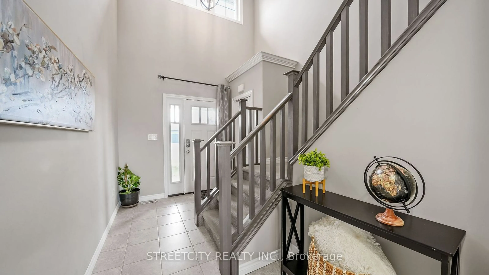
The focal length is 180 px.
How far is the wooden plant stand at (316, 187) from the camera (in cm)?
152.2
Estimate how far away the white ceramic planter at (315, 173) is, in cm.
144.9
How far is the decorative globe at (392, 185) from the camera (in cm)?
97.4
